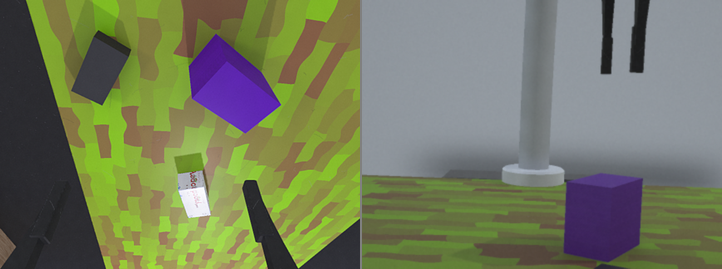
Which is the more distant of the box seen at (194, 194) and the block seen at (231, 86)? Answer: The box
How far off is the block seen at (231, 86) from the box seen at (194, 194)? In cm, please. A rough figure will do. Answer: 20 cm
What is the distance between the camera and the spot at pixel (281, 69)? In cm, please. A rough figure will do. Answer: 24 cm
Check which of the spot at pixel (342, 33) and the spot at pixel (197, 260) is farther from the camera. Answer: The spot at pixel (197, 260)
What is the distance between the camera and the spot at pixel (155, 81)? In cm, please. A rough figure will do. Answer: 25 cm
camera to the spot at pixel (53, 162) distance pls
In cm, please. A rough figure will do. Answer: 151 cm
